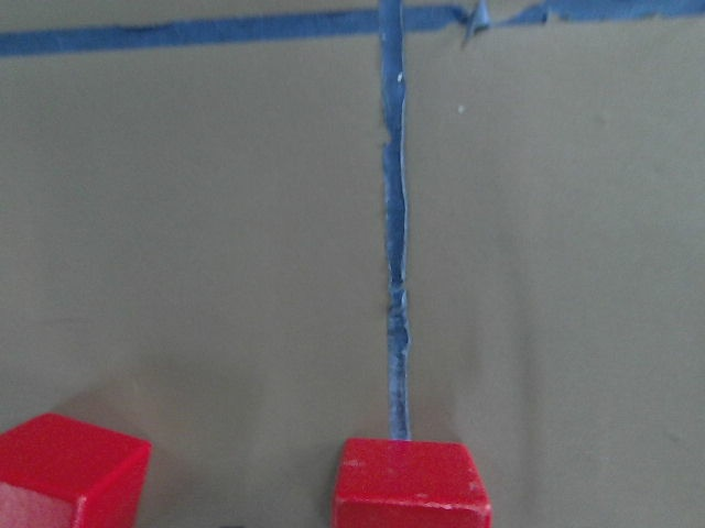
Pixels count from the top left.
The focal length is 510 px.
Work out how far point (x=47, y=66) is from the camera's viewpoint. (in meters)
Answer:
Point (x=47, y=66) sits about 0.210 m away.
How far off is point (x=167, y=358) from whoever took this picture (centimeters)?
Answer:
It's roughly 21.0 cm from the lens.
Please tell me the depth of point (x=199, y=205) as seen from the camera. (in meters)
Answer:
Roughly 0.208 m.
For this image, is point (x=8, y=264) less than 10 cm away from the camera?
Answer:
No
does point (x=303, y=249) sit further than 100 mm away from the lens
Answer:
Yes
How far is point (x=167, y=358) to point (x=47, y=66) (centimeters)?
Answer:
I'd say 13.1 cm.
